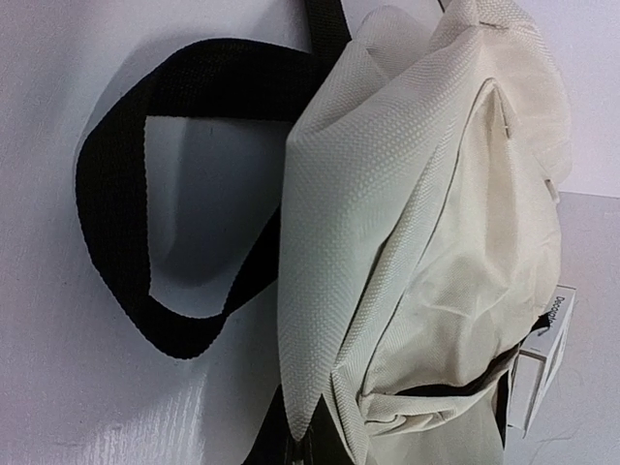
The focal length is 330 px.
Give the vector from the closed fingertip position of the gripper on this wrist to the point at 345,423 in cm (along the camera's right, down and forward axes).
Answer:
(1.6, 2.4, 1.7)

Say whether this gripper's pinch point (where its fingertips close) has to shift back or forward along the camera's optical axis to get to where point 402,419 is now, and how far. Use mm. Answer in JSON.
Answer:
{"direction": "forward", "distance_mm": 49}

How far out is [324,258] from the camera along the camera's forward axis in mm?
80

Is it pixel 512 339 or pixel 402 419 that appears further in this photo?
pixel 512 339

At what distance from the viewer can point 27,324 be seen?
0.211 feet

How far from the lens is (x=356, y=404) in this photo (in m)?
0.13

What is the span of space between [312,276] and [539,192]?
20.9cm

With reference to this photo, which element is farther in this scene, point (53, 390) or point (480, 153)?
point (480, 153)

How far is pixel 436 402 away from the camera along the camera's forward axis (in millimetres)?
144

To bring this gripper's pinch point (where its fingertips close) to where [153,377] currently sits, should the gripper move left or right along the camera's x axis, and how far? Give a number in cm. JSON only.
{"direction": "left", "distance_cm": 4.7}

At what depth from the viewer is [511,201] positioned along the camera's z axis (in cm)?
17.6

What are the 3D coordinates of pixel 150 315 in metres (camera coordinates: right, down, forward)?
(-0.039, 0.023, 0.078)

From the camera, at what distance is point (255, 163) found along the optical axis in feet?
0.35

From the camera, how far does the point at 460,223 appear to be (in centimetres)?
16.1

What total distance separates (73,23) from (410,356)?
18.6 centimetres

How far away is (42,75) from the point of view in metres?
0.06

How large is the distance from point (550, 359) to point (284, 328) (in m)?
0.46

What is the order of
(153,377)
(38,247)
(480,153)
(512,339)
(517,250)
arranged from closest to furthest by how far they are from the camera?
(38,247), (153,377), (480,153), (517,250), (512,339)

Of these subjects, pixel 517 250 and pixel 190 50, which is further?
pixel 517 250

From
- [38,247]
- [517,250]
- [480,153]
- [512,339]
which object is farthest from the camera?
[512,339]

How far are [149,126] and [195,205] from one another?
1.08 inches

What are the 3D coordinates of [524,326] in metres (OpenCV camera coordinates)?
(0.178, 0.080, 0.214)

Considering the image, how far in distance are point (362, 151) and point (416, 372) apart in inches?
4.92

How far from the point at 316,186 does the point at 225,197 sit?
0.04 m

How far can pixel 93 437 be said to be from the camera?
76mm

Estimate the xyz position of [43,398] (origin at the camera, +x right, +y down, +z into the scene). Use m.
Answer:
(-0.075, 0.050, 0.066)

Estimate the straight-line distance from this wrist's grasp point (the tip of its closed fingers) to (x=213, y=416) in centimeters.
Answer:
4.0
